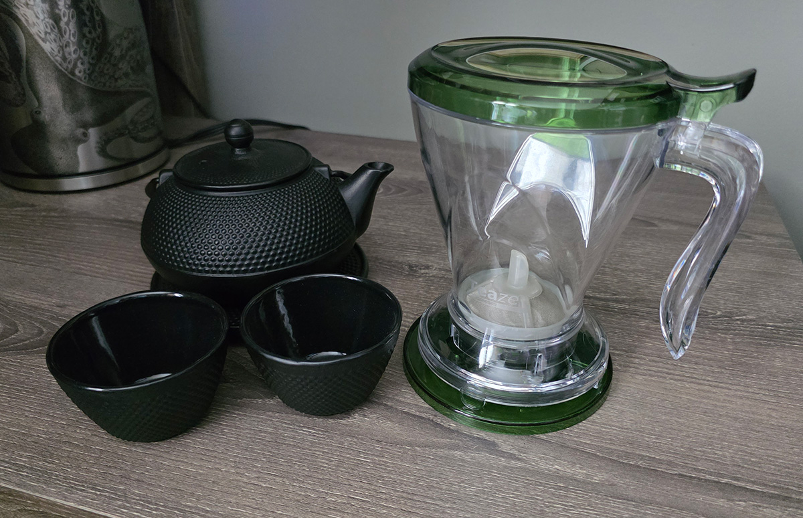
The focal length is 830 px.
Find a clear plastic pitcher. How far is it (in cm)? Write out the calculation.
Pixel: (559, 202)
Edge pixels: (470, 411), (623, 51)
Apparent size = sqrt((623 - 470)^2 + (411 - 51)^2) = 391 px
Actual size: about 17.4 cm
Distance from the camera = focal length * actual size / apparent size = 830 * 17.4 / 391 = 36.9 cm
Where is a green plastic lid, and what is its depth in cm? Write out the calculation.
Pixel: (565, 83)
Edge pixels: (410, 73), (745, 96)
Apparent size = sqrt((745 - 410)^2 + (96 - 73)^2) = 336 px
Actual size: about 13.6 cm
Distance from the camera = focal length * actual size / apparent size = 830 * 13.6 / 336 = 33.6 cm
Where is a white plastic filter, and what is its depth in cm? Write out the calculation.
Pixel: (514, 302)
Edge pixels: (460, 286), (567, 317)
Apparent size = sqrt((567 - 460)^2 + (317 - 286)^2) = 111 px
Actual size: about 5.4 cm
Distance from the camera = focal length * actual size / apparent size = 830 * 5.4 / 111 = 40.4 cm
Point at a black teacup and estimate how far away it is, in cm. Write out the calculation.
Pixel: (143, 362)
Edge pixels: (55, 377), (225, 346)
Apparent size = sqrt((225 - 55)^2 + (377 - 346)^2) = 173 px
Actual size: about 7.9 cm
Distance from the camera = focal length * actual size / apparent size = 830 * 7.9 / 173 = 37.9 cm
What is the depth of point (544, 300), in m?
0.399
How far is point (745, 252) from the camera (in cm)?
51.7
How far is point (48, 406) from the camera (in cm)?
38.2
